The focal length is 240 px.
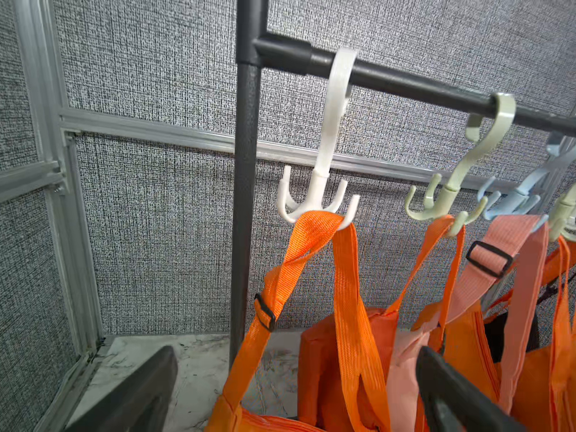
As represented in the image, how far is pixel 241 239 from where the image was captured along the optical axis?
0.212 meters

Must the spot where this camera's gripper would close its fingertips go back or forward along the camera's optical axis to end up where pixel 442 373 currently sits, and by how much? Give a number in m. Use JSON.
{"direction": "back", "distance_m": 0.018}

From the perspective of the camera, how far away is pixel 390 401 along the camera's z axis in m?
0.305

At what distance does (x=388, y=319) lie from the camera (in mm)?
281

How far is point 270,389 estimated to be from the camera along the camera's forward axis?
52.6cm

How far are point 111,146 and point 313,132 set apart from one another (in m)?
0.403

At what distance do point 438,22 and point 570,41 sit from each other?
357mm

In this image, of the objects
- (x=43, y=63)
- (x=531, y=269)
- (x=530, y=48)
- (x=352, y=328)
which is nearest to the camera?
(x=352, y=328)

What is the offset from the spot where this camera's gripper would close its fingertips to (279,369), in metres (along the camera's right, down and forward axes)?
(-0.020, 0.292, 0.476)

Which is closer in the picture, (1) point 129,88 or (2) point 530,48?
(1) point 129,88

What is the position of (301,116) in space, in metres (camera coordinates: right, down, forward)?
(0.031, -0.201, 0.524)

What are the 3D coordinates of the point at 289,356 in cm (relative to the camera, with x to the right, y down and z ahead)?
(0.5, 33.4, 60.7)

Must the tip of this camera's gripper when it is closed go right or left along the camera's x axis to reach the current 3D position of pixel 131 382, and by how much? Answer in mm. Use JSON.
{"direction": "left", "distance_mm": 48}

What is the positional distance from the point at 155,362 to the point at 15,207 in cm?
49.6

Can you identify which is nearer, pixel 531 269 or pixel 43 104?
pixel 531 269

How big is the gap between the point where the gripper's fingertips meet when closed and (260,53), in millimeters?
179

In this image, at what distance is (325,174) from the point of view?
20.6 centimetres

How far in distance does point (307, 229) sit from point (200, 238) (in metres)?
0.440

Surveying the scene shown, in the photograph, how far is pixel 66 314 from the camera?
1.692 ft

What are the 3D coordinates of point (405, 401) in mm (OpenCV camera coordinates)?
(150, 221, 301)

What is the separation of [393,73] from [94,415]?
23.4 cm

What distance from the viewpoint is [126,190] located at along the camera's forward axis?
50.4 cm

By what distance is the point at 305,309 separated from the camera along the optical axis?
709 millimetres

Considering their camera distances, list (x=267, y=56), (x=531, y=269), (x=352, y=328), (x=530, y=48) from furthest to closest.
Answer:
(x=530, y=48) → (x=531, y=269) → (x=352, y=328) → (x=267, y=56)

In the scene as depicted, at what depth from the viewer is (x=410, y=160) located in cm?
60.8

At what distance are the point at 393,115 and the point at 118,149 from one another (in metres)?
0.590
